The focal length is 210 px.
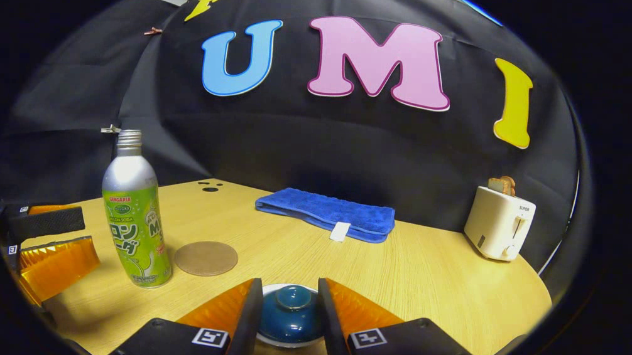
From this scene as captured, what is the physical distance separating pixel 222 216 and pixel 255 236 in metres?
0.134

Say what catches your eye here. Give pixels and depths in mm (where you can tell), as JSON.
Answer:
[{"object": "toaster", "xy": [499, 221]}, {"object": "light wood-grain counter", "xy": [423, 276], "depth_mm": 256}, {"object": "folded blue towel", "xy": [328, 214], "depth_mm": 481}, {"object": "capless water bottle", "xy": [135, 220]}, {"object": "round coaster", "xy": [206, 258], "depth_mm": 232}, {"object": "lidded teacup", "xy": [289, 315], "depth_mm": 103}]

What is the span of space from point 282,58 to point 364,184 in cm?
48.5

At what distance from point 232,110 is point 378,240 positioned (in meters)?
0.624

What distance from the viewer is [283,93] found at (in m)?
0.537

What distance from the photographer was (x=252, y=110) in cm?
58.7

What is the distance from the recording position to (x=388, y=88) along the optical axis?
44.2cm

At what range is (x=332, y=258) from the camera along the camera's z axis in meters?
0.307

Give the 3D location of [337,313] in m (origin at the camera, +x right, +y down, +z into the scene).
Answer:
(0.015, 0.084, 0.087)

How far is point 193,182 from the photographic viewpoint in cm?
72.2

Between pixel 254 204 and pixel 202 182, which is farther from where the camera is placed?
pixel 202 182

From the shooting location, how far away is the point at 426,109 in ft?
1.397

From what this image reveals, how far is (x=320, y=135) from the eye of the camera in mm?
550

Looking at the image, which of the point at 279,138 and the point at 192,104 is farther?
the point at 192,104

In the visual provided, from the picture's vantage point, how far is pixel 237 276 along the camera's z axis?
0.697 feet

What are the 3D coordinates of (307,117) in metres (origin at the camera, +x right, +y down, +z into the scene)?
(-0.020, -0.192, 0.543)

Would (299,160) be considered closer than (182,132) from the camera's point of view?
Yes

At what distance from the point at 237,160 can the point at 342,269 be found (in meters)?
0.566
